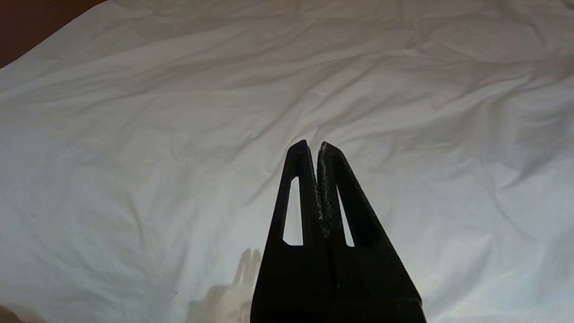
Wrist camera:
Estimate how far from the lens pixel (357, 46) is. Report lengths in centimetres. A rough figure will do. Approx. 67 cm
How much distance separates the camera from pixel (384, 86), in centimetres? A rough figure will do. Approx. 51 cm
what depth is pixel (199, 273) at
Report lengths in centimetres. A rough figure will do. Approx. 39 cm
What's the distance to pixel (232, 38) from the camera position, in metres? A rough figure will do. Approx. 0.69 m
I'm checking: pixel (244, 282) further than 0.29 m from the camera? Yes
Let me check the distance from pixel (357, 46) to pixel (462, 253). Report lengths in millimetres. Approx. 475 mm
